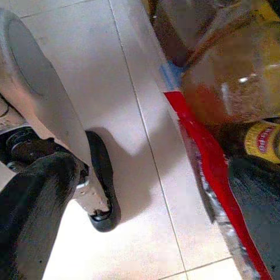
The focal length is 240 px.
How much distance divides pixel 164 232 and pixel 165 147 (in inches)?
8.58

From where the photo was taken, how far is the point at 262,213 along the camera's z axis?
7.7cm

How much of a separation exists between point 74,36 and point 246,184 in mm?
570

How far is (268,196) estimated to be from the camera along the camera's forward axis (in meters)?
0.073

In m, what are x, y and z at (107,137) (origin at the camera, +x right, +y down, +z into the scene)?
(-0.080, -0.006, 0.577)

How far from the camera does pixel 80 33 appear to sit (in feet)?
1.818

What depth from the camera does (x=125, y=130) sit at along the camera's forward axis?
0.577 meters

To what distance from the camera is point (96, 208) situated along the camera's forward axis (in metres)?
0.520

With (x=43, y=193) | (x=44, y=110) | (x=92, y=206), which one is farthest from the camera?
(x=92, y=206)

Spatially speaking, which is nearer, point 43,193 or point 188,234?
point 43,193

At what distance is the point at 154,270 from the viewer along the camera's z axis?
0.606 meters

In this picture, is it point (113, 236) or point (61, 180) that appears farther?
point (113, 236)

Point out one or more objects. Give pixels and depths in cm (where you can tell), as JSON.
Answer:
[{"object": "tiled floor", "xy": [127, 87], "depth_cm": 56.7}, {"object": "red packet", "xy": [209, 169]}]

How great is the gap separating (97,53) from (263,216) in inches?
21.74

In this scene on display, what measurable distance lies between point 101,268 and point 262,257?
605mm

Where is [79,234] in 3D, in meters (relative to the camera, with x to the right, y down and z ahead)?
(-0.149, 0.234, 0.585)

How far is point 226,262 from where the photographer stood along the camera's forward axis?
605mm

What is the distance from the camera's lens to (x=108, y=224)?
553mm
